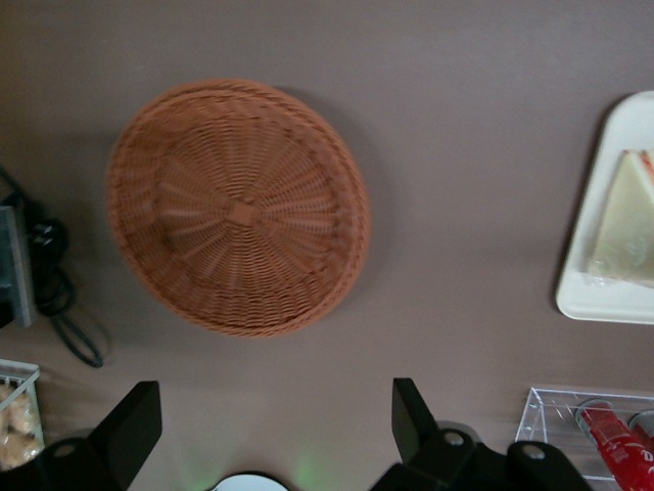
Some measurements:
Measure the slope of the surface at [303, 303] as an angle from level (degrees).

58

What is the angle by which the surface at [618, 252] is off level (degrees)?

29

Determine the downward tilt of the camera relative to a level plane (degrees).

67

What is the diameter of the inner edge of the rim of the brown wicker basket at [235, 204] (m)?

0.273

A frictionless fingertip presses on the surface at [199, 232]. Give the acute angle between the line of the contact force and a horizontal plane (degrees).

88

